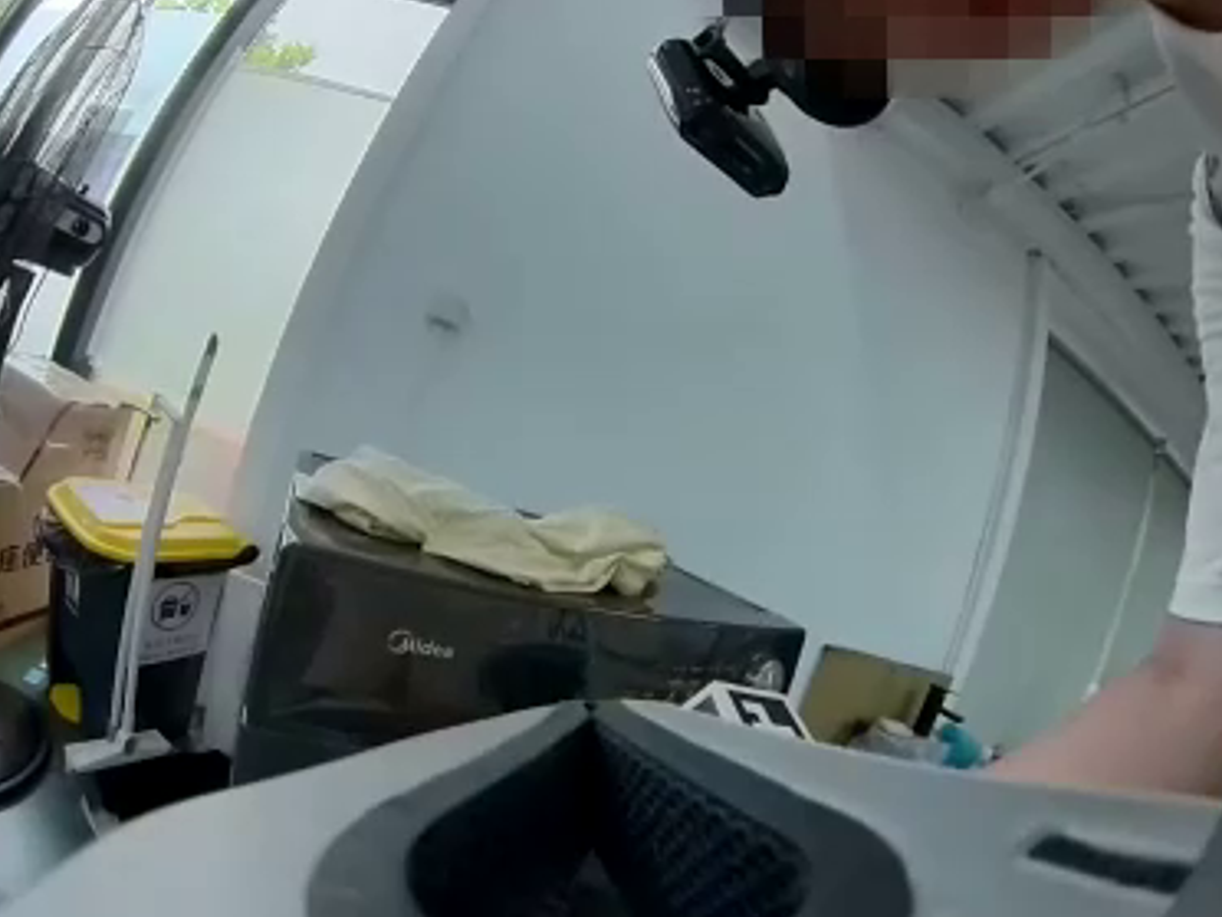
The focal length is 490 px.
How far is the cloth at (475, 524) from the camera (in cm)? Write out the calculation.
Actual span ≈ 34.4 cm
Opposite edges: (302, 480), (662, 572)
Span in the image = √((662 − 302)² + (572 − 480)²) = 372 px
Distance from the camera = focal length × actual span ÷ span in the image = 490 × 34.4 ÷ 372 = 45.3 cm
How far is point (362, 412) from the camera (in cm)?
118.9
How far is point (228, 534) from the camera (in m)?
1.018
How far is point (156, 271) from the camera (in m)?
1.385
